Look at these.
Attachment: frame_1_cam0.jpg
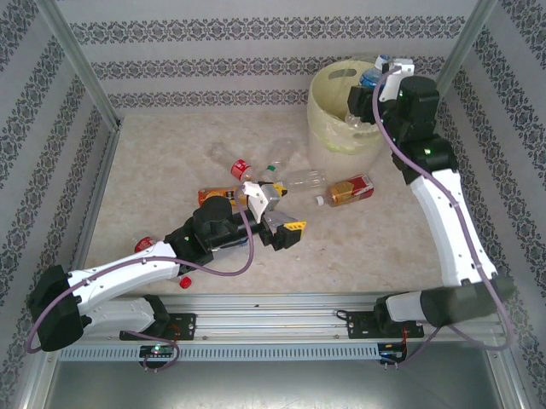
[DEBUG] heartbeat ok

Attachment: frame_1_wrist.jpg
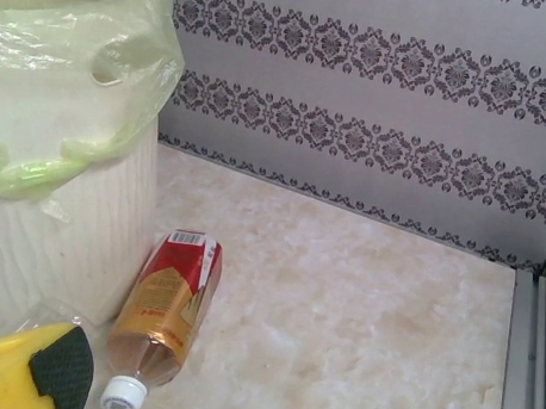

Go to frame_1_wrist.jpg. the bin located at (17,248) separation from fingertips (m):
0.343
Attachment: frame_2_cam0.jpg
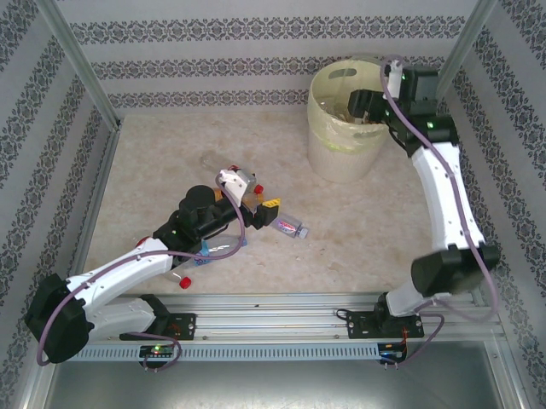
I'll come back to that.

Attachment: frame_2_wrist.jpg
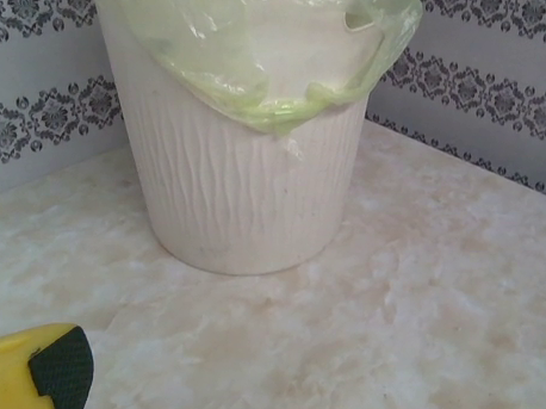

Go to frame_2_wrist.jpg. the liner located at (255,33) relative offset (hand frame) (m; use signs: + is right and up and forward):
(-0.043, 0.024, 0.245)
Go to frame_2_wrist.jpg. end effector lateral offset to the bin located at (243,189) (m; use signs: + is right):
-0.065
